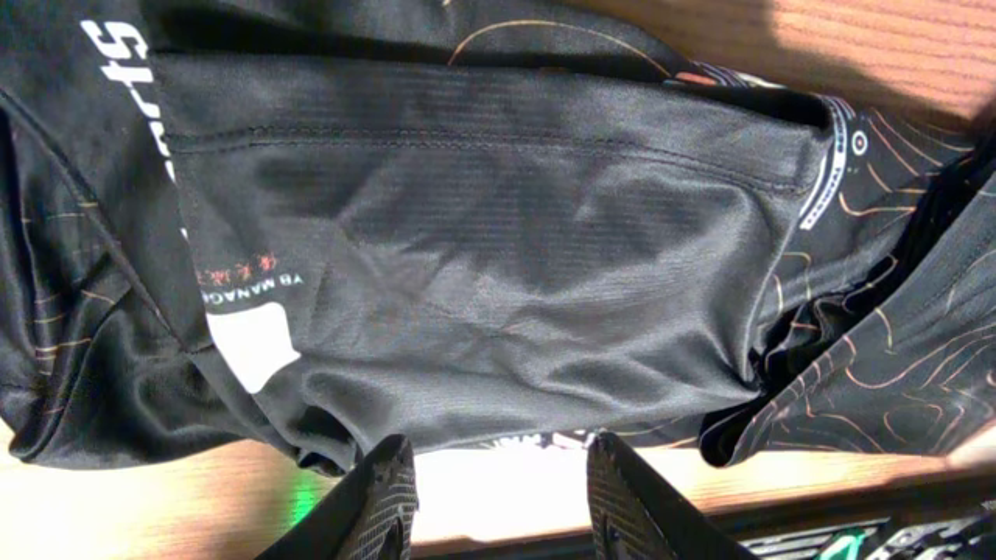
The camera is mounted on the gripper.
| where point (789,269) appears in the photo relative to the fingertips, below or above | above |
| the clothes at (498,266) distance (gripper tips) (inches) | 3.1 |
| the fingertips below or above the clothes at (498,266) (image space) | below |
